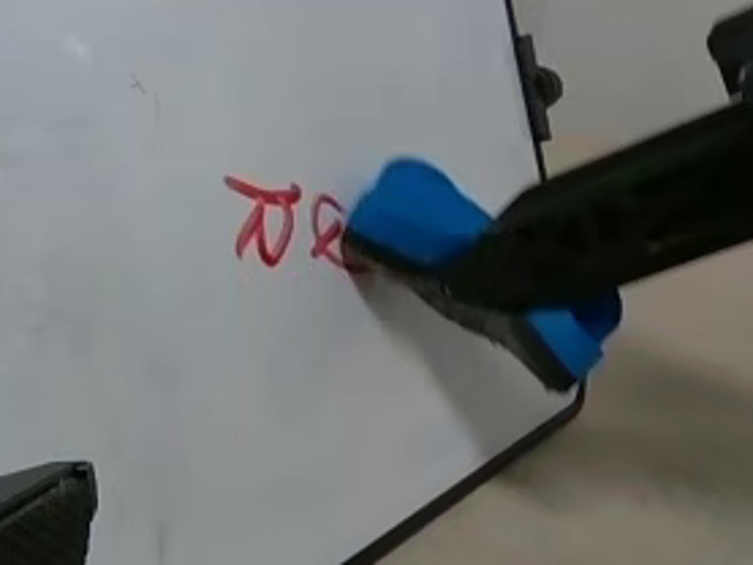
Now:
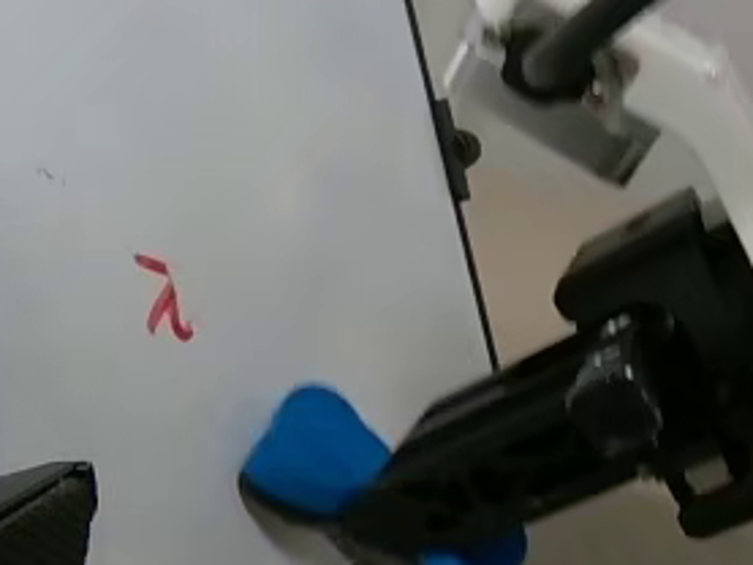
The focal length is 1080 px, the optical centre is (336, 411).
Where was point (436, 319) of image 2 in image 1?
hidden
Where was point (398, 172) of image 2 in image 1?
[478, 106]
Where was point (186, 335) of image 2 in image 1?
[272, 261]
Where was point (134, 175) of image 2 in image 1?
[224, 93]
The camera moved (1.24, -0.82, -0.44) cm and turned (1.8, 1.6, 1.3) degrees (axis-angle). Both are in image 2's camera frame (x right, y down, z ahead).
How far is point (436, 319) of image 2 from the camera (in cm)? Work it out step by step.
Match in image 1: hidden, so can't triangulate
Depth by eye ≈ 32.7 cm
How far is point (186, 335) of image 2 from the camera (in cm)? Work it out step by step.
Match in image 1: (272, 261)
Lens distortion: small
With the camera's turn undone = (272, 261) rotated by (-1.8, -1.6, -1.3) degrees = (239, 297)
Parallax in x = 239 − 186 = 53 px
Pixels from centre = 239 − 336 = -97 px
Depth = (focal length × move right − pixels from centre × move ahead) / parallax = (1080 × 1.24 − (-97) × (-0.44)) / 53 = (1339.2 − 42.68) / 53 = 1296.52 / 53 = 24.5 cm
